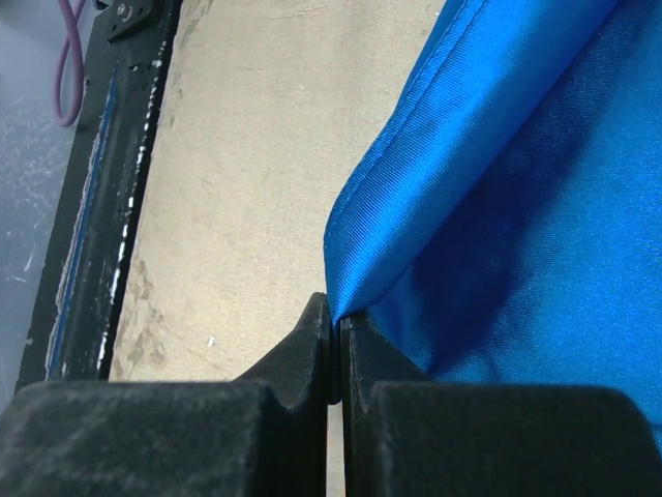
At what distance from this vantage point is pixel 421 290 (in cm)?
15.9

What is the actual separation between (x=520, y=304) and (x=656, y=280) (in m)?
0.04

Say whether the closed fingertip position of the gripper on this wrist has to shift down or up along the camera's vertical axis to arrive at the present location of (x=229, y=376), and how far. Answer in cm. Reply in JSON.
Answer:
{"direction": "down", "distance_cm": 4.5}

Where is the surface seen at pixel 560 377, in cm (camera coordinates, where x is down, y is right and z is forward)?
(3.7, 6.6, 12.7)

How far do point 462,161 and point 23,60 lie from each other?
2.036 feet

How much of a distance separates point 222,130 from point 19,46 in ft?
1.57

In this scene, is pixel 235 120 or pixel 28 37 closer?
pixel 235 120

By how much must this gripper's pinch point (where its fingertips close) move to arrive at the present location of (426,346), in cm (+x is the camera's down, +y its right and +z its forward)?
(1.6, 3.2, 0.5)

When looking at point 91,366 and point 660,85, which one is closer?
point 660,85

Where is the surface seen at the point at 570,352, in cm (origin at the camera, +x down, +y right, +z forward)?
(3.0, 6.9, 12.7)

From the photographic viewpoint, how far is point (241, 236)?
9.42 inches

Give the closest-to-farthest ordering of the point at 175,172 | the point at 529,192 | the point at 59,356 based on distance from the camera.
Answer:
the point at 529,192, the point at 175,172, the point at 59,356

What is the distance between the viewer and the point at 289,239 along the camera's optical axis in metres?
0.22

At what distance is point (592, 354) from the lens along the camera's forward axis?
4.87 inches

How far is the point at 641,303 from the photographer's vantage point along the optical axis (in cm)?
12.0

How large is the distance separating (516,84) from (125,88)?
0.33 meters

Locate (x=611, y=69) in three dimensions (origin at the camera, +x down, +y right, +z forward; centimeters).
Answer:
(-5.5, 8.7, 13.7)

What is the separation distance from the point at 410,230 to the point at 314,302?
0.04 meters

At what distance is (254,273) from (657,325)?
0.545 ft

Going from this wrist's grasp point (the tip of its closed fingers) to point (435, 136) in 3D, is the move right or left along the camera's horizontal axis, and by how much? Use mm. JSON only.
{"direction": "right", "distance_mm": 27}

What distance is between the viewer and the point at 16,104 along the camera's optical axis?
52.0 centimetres

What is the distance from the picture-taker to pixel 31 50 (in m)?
0.54

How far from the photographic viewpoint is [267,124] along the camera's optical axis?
9.77 inches

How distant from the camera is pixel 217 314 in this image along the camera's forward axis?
23.6cm

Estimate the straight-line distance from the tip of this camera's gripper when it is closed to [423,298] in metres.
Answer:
0.03

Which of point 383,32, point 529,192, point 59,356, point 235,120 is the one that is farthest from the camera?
point 59,356
